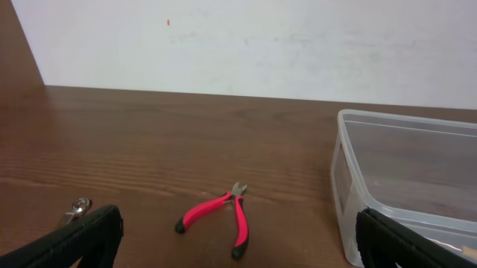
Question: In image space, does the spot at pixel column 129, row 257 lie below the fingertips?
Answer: yes

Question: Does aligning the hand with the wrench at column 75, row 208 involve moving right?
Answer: no

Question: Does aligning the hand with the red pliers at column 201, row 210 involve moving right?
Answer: no

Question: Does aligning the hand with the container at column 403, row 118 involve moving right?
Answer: yes

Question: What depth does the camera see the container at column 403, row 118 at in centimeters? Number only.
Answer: 33.0

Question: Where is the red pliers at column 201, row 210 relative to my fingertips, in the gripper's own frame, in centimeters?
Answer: left: 4.6, down: 14.0, forward: 15.3

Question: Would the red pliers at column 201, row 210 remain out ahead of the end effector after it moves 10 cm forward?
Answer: yes

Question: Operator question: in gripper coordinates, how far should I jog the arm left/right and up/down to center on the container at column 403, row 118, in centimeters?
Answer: right: 22.6, down: 5.3

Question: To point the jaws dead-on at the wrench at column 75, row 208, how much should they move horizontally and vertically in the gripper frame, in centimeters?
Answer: left: 20.1, down: 13.9

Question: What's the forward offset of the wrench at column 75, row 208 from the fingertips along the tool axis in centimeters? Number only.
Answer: 15.3

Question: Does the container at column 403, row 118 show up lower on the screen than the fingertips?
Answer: no

